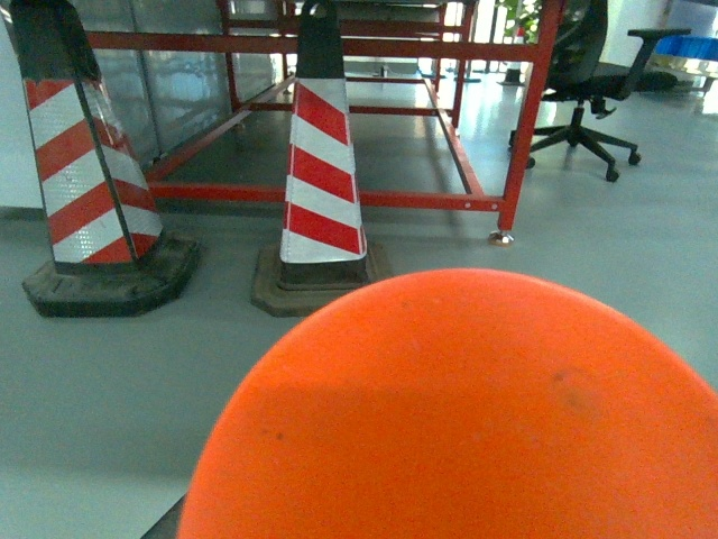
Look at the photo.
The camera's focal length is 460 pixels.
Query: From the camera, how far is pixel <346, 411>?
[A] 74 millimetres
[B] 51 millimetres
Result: [A] 74 millimetres
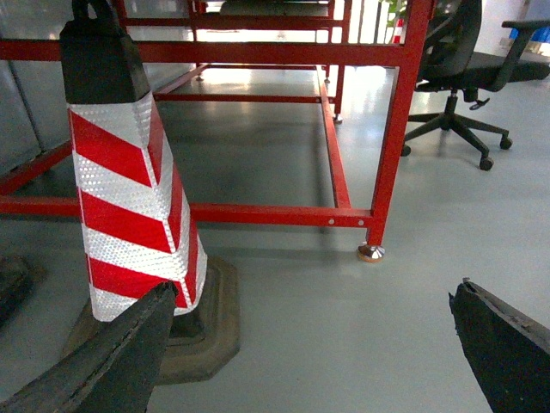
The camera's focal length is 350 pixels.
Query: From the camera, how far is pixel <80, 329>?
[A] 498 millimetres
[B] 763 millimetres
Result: [B] 763 millimetres
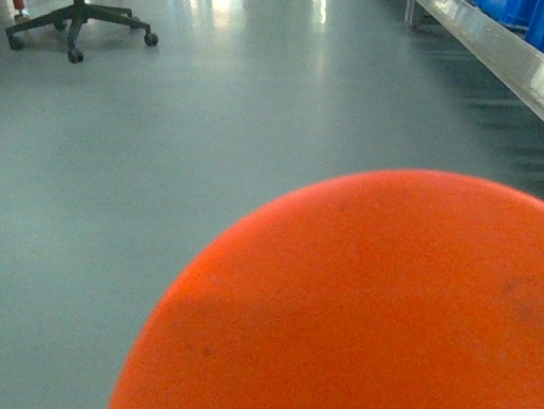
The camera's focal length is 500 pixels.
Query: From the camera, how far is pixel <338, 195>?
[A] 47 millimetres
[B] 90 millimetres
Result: [B] 90 millimetres
